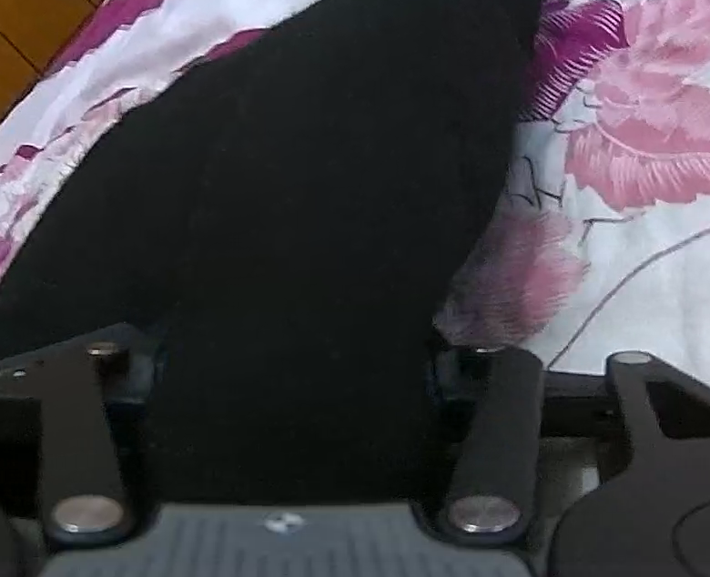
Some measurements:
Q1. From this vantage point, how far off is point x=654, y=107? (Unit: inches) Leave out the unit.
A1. 6.3

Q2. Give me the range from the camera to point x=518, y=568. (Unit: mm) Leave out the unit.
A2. 55

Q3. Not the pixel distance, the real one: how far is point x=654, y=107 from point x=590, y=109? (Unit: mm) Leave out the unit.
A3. 21

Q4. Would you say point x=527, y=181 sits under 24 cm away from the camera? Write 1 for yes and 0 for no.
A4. 1

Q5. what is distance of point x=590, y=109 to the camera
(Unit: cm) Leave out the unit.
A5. 17.4

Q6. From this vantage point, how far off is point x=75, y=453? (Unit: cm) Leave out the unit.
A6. 6.9

